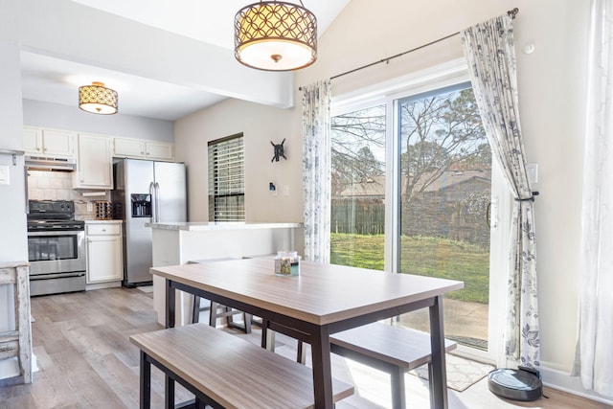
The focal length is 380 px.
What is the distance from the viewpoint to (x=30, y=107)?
16.5ft

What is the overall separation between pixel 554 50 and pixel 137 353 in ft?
11.5

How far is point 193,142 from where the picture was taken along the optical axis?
5.93 m

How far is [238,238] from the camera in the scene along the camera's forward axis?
377 centimetres

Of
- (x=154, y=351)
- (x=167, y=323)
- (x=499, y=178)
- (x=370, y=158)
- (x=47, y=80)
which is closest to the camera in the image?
(x=154, y=351)

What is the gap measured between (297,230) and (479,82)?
2275mm

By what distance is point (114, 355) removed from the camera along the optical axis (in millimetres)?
2857

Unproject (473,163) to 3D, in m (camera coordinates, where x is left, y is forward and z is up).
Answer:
(-1.21, 2.78, 0.30)

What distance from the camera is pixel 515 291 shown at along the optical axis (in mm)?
2393

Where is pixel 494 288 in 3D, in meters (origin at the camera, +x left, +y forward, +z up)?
(-1.28, 2.59, -0.57)

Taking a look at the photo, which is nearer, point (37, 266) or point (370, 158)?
point (370, 158)

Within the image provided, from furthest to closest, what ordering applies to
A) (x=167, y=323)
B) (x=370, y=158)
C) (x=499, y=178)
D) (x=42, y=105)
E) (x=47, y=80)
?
(x=42, y=105)
(x=47, y=80)
(x=370, y=158)
(x=499, y=178)
(x=167, y=323)

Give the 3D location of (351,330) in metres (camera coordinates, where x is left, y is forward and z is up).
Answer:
(-0.23, 1.91, -0.63)

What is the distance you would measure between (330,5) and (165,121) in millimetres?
3804

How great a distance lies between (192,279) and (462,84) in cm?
232

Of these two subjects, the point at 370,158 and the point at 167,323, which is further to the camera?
the point at 370,158

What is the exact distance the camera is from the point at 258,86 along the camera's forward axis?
3.86 metres

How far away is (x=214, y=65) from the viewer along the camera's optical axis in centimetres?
356

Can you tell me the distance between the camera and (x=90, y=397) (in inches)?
87.8

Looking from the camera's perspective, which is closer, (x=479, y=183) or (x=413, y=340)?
(x=413, y=340)

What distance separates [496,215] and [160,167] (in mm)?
4636

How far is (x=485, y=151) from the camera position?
2.72m

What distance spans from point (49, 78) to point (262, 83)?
8.08ft
